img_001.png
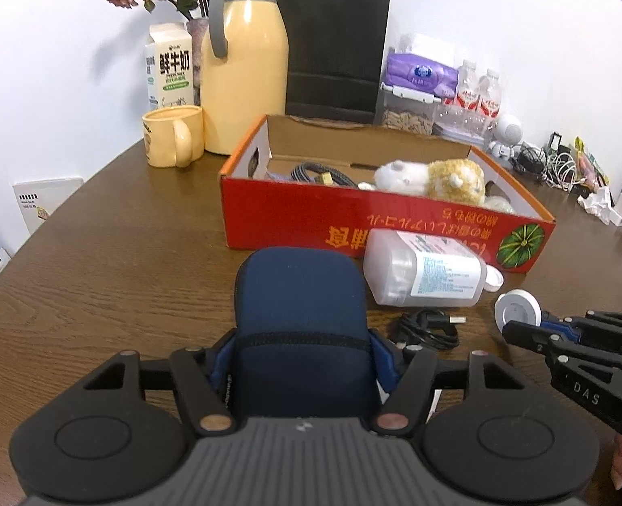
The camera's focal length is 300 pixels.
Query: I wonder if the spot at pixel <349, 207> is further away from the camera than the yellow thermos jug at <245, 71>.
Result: no
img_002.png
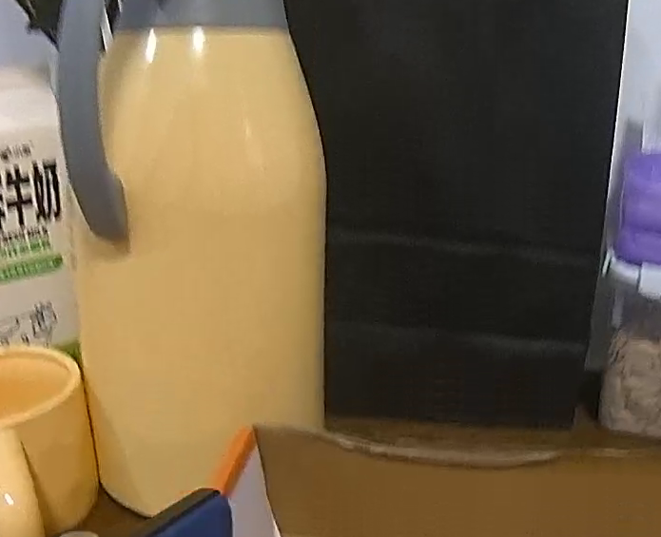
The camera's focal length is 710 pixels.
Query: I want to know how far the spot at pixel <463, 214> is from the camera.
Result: about 449 mm
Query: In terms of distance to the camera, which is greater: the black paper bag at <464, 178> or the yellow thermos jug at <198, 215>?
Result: the black paper bag
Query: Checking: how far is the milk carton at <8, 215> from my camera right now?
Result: about 424 mm
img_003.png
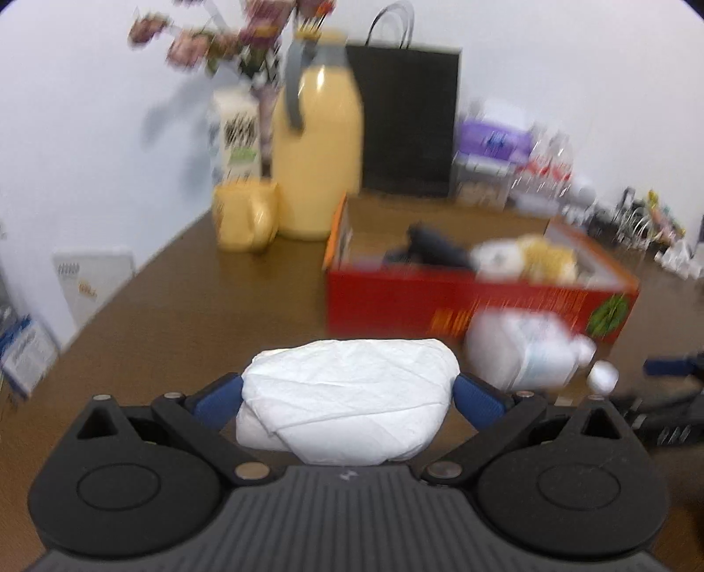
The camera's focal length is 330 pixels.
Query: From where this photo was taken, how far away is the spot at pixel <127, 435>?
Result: about 63 mm
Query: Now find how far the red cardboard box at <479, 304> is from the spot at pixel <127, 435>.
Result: about 256 mm
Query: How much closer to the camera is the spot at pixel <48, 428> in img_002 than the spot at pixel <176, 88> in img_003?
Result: 244 mm
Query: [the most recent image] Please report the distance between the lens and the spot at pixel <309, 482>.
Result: about 56 mm
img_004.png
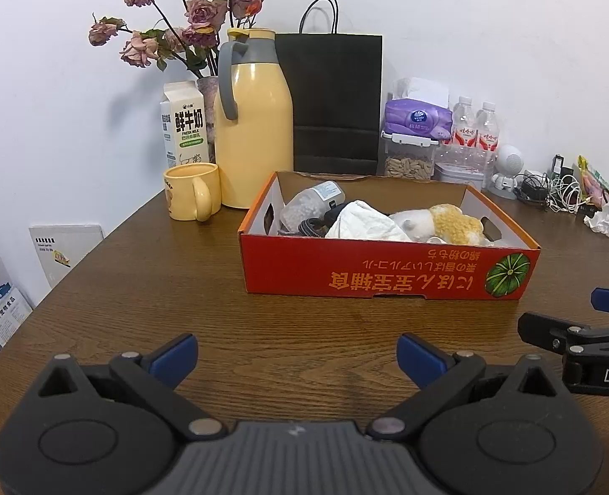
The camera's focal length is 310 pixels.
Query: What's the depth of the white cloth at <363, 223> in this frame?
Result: about 304 mm
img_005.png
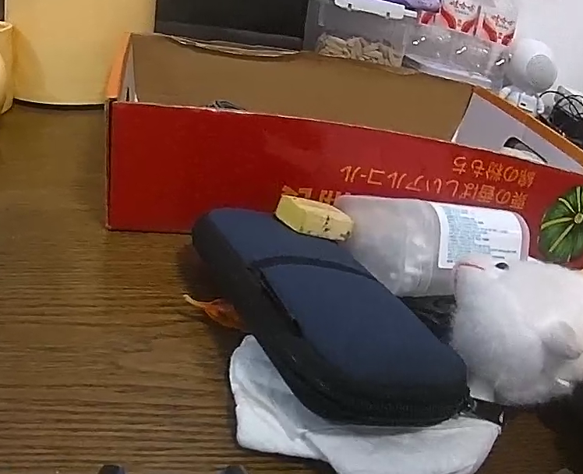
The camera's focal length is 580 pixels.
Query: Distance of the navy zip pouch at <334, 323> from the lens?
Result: about 188 mm
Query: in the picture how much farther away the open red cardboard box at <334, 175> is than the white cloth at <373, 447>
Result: about 127 mm
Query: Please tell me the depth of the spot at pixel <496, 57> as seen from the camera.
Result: about 763 mm
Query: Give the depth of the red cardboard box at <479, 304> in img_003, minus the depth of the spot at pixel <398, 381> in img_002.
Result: -224 mm
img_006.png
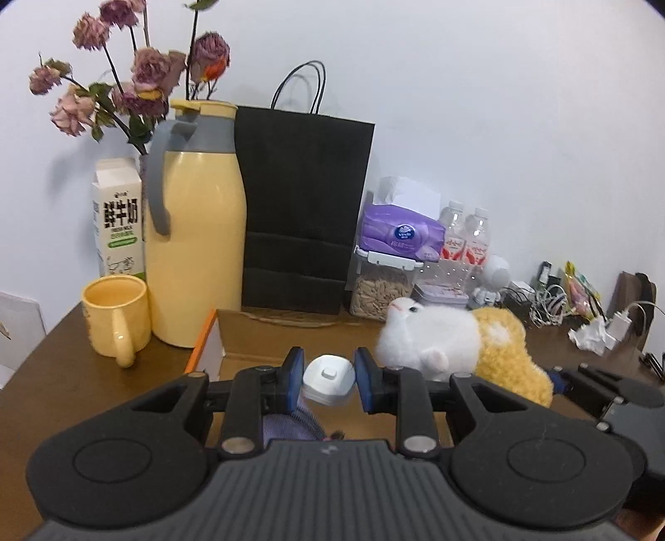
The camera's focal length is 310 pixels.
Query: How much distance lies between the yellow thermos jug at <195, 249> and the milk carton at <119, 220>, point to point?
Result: about 177 mm
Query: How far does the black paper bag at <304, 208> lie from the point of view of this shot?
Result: about 482 mm
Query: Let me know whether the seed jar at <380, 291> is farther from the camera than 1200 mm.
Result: no
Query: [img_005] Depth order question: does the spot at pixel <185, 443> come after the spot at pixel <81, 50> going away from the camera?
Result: no
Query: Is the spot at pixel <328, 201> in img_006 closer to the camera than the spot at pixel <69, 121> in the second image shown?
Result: no
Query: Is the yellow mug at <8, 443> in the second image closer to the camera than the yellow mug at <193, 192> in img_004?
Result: yes
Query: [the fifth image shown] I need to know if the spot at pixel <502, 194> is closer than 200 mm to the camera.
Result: no
